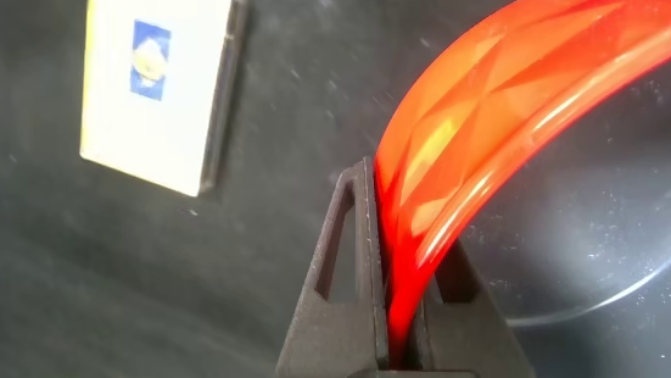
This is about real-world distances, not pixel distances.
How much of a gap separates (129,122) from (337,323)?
16.0cm

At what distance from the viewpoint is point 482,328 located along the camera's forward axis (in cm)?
7.8

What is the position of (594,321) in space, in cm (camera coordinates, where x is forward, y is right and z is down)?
(18.5, 12.6, 6.4)

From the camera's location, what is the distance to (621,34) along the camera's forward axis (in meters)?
0.061

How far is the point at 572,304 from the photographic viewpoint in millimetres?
190

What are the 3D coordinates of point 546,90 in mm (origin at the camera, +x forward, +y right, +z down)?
(64, 35, -16)

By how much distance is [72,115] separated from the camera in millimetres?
215

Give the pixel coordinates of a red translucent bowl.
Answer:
(513, 82)

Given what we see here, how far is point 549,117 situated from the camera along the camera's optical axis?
0.060 metres

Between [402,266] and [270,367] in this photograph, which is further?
[270,367]

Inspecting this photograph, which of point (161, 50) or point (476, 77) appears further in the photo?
point (161, 50)

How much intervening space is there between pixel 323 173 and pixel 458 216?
13.0 cm

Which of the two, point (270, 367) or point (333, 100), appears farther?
point (270, 367)

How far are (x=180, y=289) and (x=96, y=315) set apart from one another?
0.220 feet

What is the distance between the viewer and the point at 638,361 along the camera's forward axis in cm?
17.1

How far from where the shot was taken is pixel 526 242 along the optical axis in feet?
0.615

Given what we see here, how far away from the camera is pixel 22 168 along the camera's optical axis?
232 millimetres

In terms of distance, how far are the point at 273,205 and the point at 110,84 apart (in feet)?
0.308
